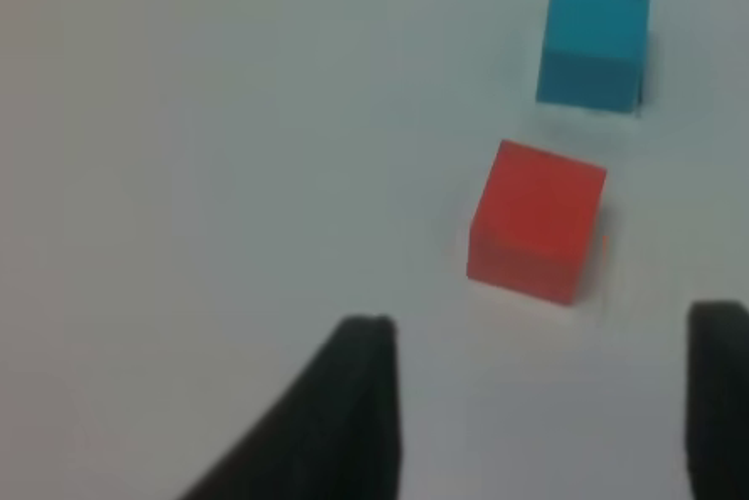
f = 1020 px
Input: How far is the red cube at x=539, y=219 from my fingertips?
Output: About 23.8 cm straight-line.
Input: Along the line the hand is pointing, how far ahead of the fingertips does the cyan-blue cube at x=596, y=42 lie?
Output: I'd say 27.9 cm.
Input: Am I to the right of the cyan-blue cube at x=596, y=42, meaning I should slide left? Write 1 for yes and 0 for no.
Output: 0
